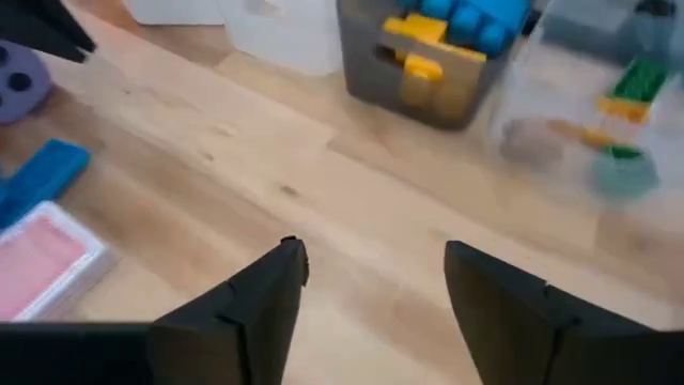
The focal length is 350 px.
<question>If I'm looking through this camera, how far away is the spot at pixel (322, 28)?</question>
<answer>The spot at pixel (322, 28) sits about 0.289 metres away.</answer>
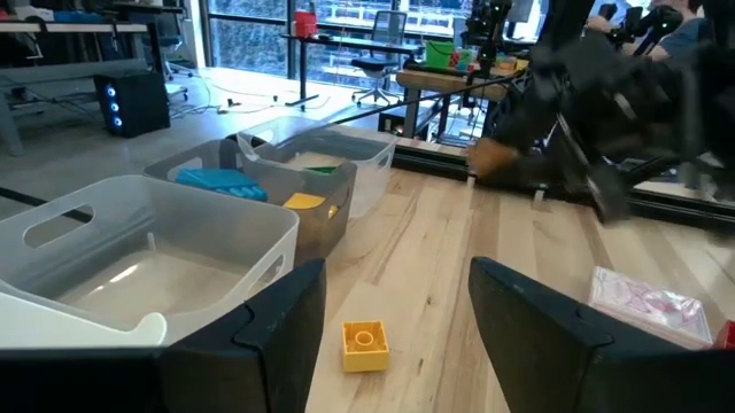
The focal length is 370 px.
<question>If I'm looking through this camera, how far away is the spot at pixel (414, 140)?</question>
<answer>The spot at pixel (414, 140) sits about 0.812 metres away.</answer>
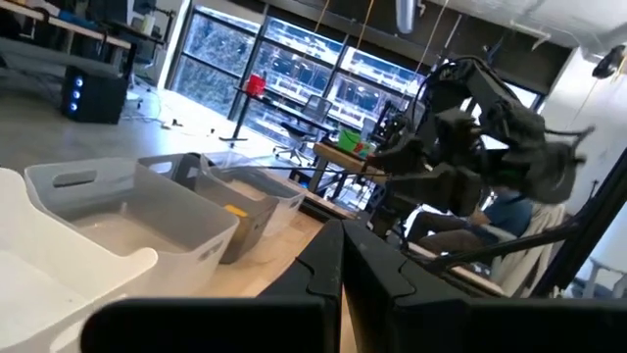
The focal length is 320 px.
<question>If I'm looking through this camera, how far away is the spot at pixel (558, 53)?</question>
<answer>The spot at pixel (558, 53) sits about 3.470 metres away.</answer>
